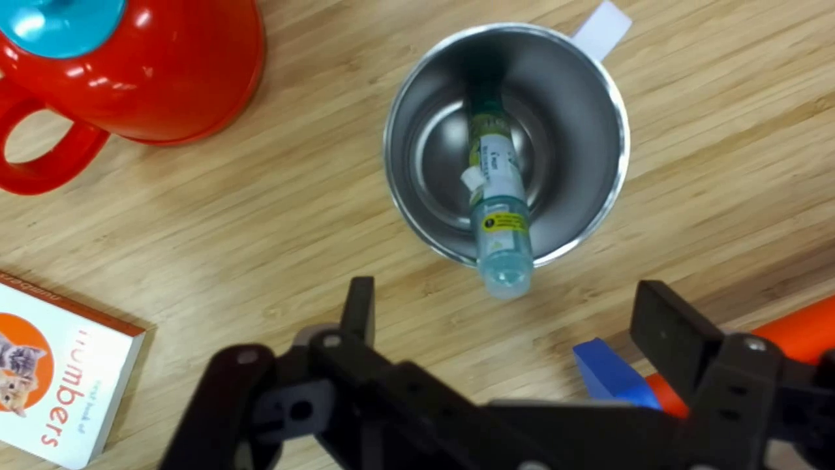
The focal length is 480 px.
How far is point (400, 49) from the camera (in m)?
0.260
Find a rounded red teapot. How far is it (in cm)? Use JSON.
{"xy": [190, 78], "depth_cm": 20.9}
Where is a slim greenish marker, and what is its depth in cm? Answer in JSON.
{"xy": [502, 209], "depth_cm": 16.4}
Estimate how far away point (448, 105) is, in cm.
24.9
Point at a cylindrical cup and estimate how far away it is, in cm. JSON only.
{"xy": [580, 143], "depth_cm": 20.5}
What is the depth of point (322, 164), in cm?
26.8
